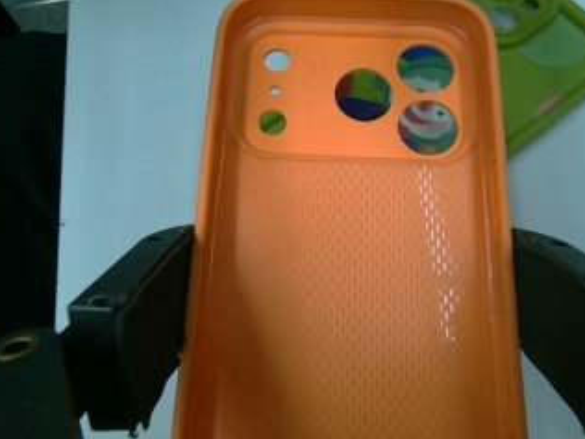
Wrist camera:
farther of the orange case at <352, 275> and the green case at <556, 60>: green case
point <23, 43> camera depth (millimetres): 269
deeper of point <132, 323> and point <15, 247>: point <15, 247>
point <461, 206> observed depth (millimetres): 93
closest to lens, point <139, 232> or point <19, 110>: point <139, 232>
